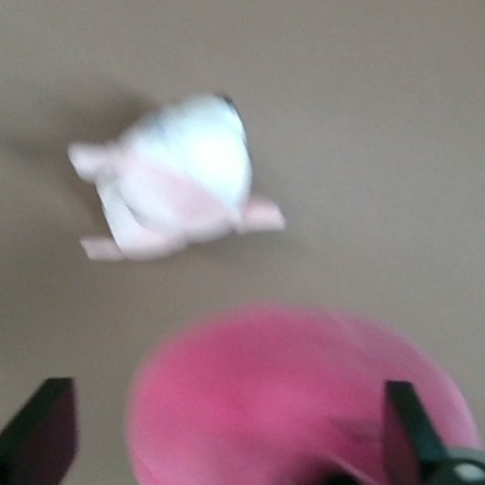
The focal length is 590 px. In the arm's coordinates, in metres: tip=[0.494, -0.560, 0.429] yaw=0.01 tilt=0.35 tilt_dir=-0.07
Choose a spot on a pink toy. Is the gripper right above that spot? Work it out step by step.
Pink toy: at (258, 402)
Going straight down, the gripper lands at: (224, 413)
Gap right in the picture ≈ 0.010 m
Gap up in the picture ≈ 0.003 m
Picture right, in the arm's axes = (cos(yaw), sin(yaw)) = (cos(0.01), sin(0.01)) = (1.000, 0.010)
Picture up, in the arm's axes = (-sin(yaw), cos(yaw)) = (-0.010, 1.000)
Move = gap right × picture right + gap up × picture up = 0.010 × (1.000, 0.010) + 0.003 × (-0.010, 1.000) = (0.010, 0.003) m
Target = tip + move = (0.494, -0.560) + (0.010, 0.003) = (0.504, -0.557) m
Distance to move = √(0.010² + 0.003²) = 0.010 m
Lined up (within 0.02 m)? 0.010 < 0.02, so yes
